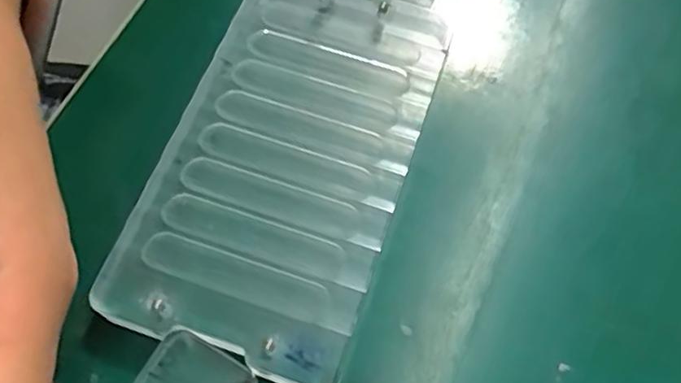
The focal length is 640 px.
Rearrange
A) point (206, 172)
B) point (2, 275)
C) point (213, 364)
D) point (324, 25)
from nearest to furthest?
1. point (2, 275)
2. point (213, 364)
3. point (206, 172)
4. point (324, 25)

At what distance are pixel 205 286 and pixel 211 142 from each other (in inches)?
1.71

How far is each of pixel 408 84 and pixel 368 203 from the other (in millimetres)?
41

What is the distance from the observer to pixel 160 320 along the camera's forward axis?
16.6cm

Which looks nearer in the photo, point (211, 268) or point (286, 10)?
point (211, 268)

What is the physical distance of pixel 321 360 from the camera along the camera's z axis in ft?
0.535

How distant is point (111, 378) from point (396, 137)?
105 mm

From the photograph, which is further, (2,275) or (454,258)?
(454,258)

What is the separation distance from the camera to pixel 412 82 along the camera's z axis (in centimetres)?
19.9

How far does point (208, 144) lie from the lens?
0.188 m

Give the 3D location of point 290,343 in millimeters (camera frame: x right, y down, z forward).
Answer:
(-13, 38, 164)

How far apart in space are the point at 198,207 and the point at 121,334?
40 millimetres

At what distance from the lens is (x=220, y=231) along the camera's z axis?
0.588ft

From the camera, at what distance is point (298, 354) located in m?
0.163

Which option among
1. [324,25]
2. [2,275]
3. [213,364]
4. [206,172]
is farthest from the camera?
[324,25]

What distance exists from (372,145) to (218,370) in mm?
78

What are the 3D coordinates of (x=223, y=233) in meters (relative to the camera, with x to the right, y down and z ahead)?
(-0.033, 0.012, 0.179)

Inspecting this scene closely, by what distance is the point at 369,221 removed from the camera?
0.185 meters

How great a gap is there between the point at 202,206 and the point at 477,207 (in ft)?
0.264

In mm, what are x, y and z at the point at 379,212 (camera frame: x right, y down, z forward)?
(11, 6, 186)

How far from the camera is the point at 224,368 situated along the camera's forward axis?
0.531 ft

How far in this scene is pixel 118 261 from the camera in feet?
0.574

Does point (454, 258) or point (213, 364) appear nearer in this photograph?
point (213, 364)
